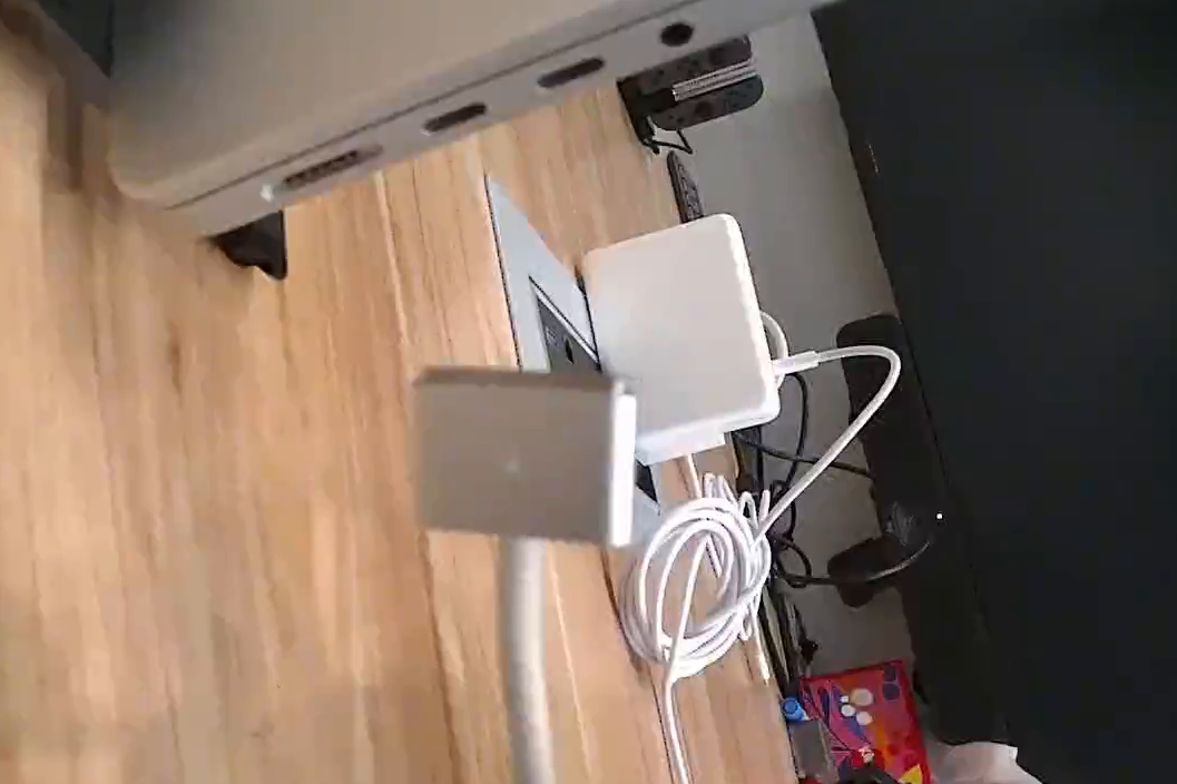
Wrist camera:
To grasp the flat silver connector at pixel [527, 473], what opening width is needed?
0.8 inches
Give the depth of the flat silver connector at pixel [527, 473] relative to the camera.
4.0 inches
